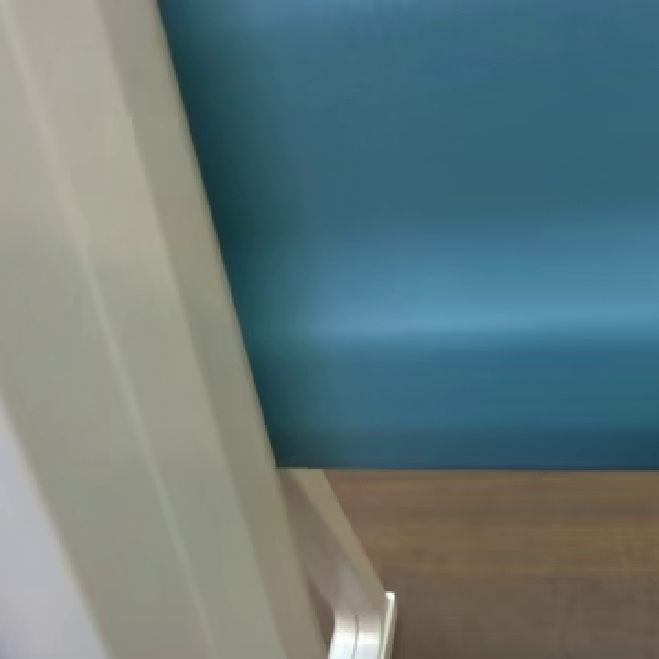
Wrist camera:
**Once the picture is rotated 180 degrees, which would have the smaller top-origin y pixel value, the white leg seen at (79, 367) or the blue bar seen at (608, 218)?
[a] the white leg
[b] the blue bar**
a

**If the blue bar seen at (608, 218) were moved slightly leftward in the frame, would it get farther from the white leg seen at (79, 367) in the image?
[a] no
[b] yes**
a

**If the white leg seen at (79, 367) were shoved sideways into the blue bar seen at (608, 218), which side of the white leg seen at (79, 367) would take the hit, left or right, as the camera sees it?
[a] right
[b] left**
a

